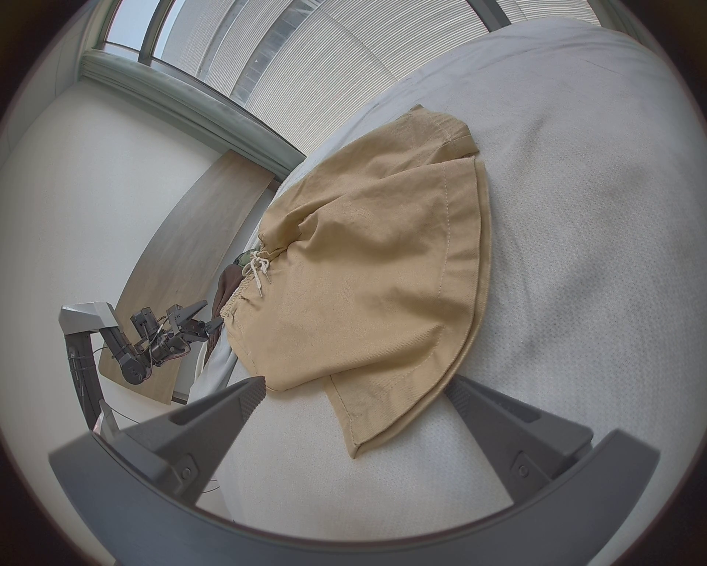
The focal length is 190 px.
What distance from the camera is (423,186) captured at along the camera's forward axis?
0.110 metres

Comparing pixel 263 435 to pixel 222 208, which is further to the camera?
pixel 222 208

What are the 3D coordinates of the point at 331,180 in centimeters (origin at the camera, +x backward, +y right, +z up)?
(-26.9, -3.1, 15.6)

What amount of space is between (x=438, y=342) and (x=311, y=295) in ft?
0.484

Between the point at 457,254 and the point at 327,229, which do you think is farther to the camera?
the point at 327,229

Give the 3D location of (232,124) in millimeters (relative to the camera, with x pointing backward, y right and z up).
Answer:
(-826, -728, 966)

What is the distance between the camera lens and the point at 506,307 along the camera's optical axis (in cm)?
7.5

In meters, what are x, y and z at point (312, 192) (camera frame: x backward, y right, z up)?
(-0.287, -0.065, 0.147)

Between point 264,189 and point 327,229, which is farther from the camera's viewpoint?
point 264,189

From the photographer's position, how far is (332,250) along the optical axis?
0.647 feet

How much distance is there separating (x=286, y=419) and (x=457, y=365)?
0.543 feet

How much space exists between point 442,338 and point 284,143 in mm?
1379

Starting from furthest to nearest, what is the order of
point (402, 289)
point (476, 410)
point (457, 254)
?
1. point (402, 289)
2. point (457, 254)
3. point (476, 410)

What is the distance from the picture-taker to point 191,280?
76.8cm

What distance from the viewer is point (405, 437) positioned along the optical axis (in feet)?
0.269

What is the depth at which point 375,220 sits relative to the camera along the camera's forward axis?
14.5cm

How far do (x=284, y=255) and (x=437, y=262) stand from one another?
30.7 centimetres

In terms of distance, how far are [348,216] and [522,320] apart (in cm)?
14.8

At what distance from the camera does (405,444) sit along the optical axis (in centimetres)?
8.0

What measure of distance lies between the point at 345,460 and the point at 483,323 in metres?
0.118

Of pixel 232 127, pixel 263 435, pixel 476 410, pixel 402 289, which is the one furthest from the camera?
pixel 232 127

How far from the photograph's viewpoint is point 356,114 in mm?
696

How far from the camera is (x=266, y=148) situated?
101.0 cm
